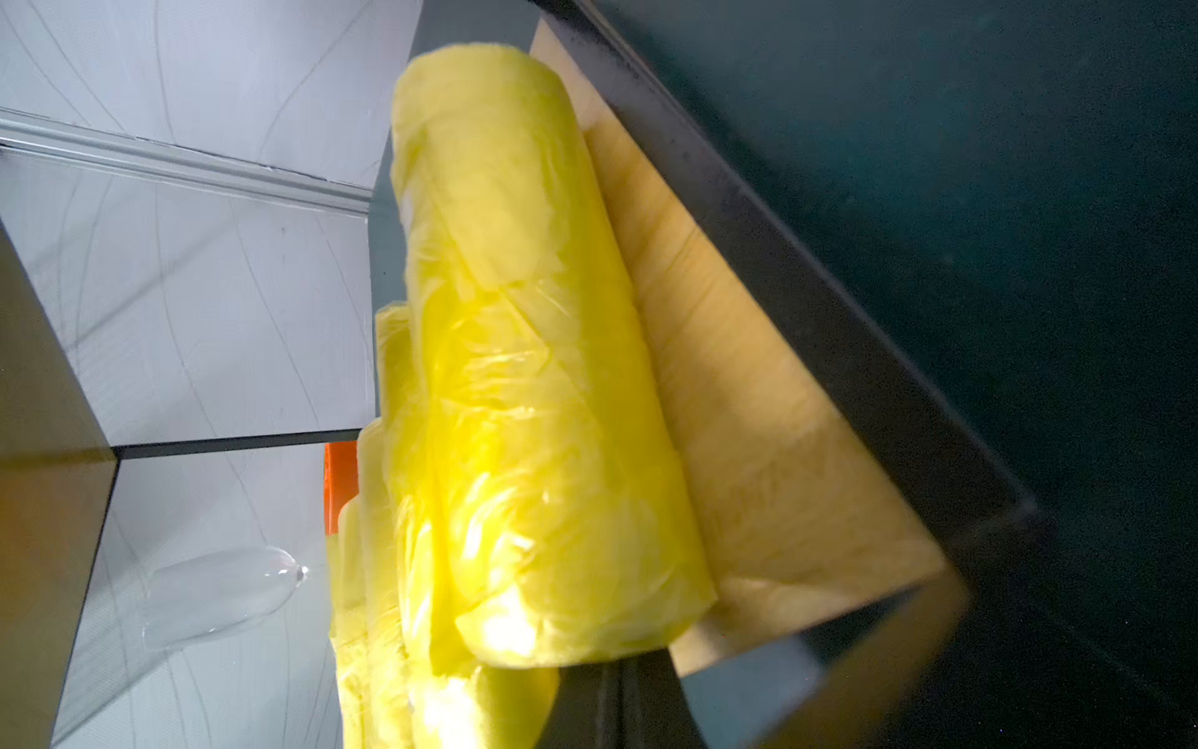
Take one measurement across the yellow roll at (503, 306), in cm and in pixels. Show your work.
True size ~ 13.0 cm
Endpoints: (436, 51), (596, 659)
Size in pixels = sqrt((596 - 436)**2 + (659 - 51)**2) = 629 px
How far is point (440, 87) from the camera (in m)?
0.103
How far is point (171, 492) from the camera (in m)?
0.493
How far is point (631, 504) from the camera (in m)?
0.075
